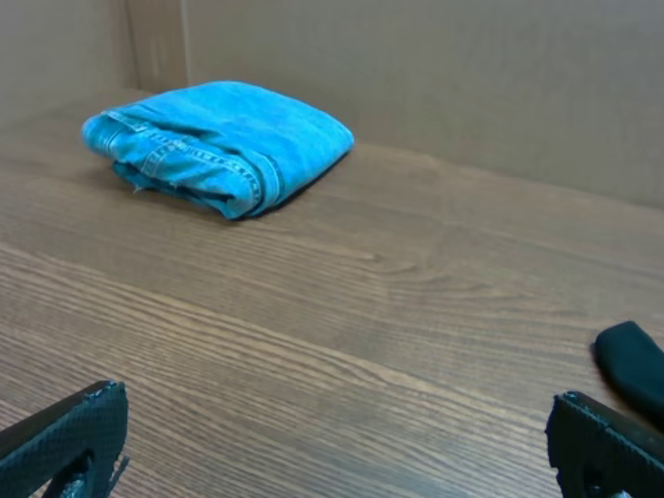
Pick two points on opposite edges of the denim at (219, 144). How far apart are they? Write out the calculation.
Actual size ≈ 21.7 cm
Edges: (108, 109), (318, 176)
Size in the image = √((318 - 108)² + (176 - 109)²) = 220 px
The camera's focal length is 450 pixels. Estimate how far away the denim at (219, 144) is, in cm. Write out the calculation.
Depth = focal length · actual size / size in the image = 450 · 21.7 / 220 = 44.4 cm
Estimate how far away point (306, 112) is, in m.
0.55
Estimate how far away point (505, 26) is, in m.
0.51
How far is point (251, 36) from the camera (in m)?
0.60
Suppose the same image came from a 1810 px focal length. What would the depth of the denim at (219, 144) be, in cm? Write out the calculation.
Depth = focal length · actual size / size in the image = 1810 · 21.7 / 220 = 178.5 cm
